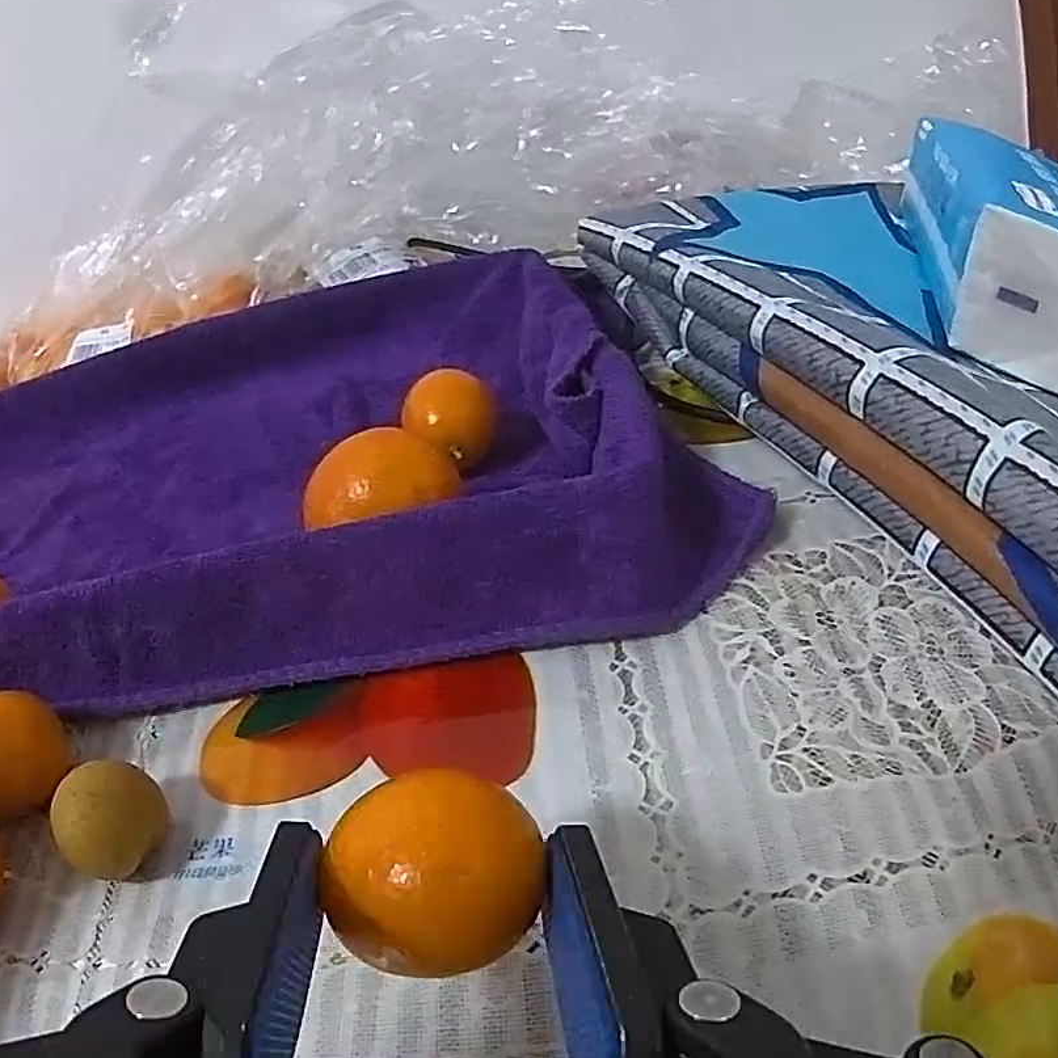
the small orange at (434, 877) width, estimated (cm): 3.0
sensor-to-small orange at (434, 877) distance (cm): 9.9
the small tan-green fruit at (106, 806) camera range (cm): 16.3
